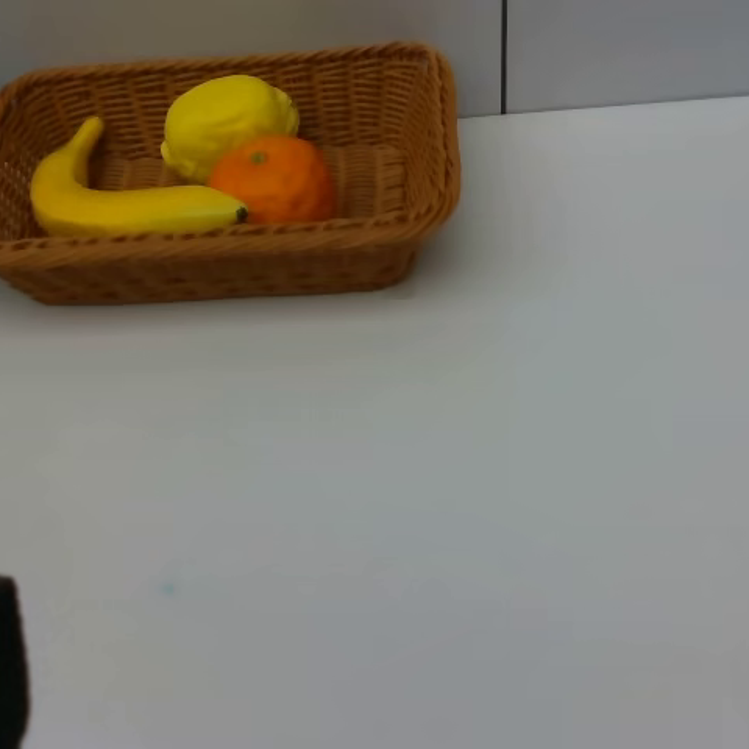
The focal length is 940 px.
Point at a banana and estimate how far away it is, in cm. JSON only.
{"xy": [125, 205], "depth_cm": 54.1}
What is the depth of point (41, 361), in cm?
55.3
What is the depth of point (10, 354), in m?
0.559
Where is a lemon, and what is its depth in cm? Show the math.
Position in the image: (230, 127)
Edge pixels: (162, 154), (282, 90)
Span in the image = √((282 - 162)² + (154 - 90)²) = 136 px
True span ≈ 8.5 cm
Distance from the camera = focal length × true span / span in the image = 940 × 8.5 / 136 = 58.8 cm
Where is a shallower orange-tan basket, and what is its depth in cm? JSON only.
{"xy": [404, 173], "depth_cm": 61.2}
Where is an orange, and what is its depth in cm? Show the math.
Position in the image: (276, 178)
Edge pixels: (208, 184), (331, 176)
Span in the image = √((331 - 208)² + (184 - 176)²) = 123 px
True span ≈ 7.1 cm
Distance from the camera = focal length × true span / span in the image = 940 × 7.1 / 123 = 54.3 cm
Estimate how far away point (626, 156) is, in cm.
62.7
